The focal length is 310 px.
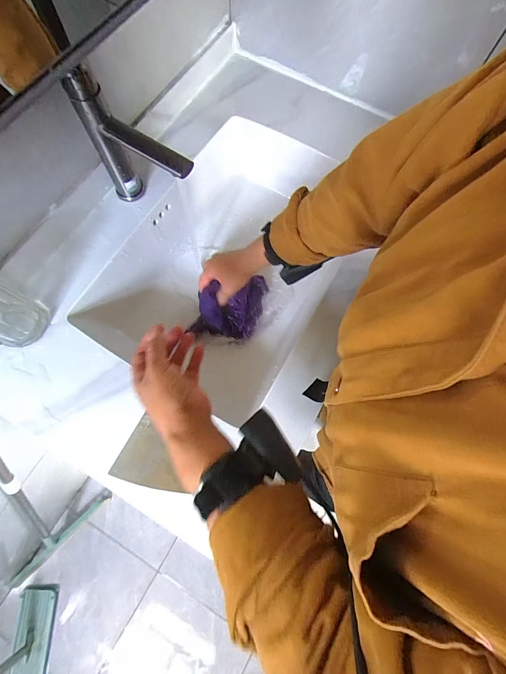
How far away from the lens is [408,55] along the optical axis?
0.49 meters

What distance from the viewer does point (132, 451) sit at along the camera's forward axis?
0.41 meters

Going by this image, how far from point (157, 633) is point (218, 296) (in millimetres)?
1219

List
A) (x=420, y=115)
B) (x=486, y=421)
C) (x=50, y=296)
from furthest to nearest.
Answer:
(x=50, y=296) > (x=420, y=115) > (x=486, y=421)

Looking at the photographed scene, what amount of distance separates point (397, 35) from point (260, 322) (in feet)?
1.69

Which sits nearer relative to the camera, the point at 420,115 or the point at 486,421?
the point at 486,421

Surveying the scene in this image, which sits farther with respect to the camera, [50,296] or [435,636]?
[50,296]

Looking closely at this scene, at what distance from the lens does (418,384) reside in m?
0.16

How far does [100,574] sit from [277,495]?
3.970 ft

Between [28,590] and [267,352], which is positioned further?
[28,590]

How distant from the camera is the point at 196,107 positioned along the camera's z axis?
23.38 inches

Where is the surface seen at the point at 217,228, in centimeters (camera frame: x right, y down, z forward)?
(-7.8, -23.5, 66.4)

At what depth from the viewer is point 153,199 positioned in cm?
54.9

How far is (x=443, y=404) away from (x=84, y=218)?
1.896ft

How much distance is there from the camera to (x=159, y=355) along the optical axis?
31.8cm

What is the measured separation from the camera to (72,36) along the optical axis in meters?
0.82

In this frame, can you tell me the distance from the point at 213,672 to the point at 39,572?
0.67 m

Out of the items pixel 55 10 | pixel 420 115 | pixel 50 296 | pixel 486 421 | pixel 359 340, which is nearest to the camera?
pixel 486 421

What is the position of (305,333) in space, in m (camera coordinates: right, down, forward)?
(0.080, -0.005, 0.472)

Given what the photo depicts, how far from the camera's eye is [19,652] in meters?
0.97

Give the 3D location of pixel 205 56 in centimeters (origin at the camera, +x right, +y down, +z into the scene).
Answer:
(-9.0, -52.9, 57.8)

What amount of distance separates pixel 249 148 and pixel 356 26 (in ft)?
0.82

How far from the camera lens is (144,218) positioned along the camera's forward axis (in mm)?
530
